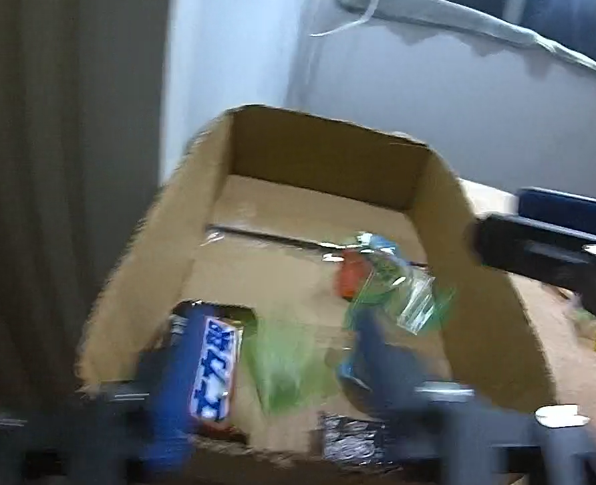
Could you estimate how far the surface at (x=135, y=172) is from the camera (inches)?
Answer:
In this image, the depth of the surface at (x=135, y=172) is roughly 7.3 in.
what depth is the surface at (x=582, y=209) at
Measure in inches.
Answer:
Along the camera's viewing axis, the surface at (x=582, y=209) is 5.8 in out.
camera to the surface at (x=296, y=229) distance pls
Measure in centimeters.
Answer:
The z-distance from the camera to the surface at (x=296, y=229) is 29.1 cm.
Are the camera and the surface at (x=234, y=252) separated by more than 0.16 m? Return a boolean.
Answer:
True
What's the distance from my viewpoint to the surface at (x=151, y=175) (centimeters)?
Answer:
Relative to the camera, the surface at (x=151, y=175) sits at a depth of 18.6 cm.
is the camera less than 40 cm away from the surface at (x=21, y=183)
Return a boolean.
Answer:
True
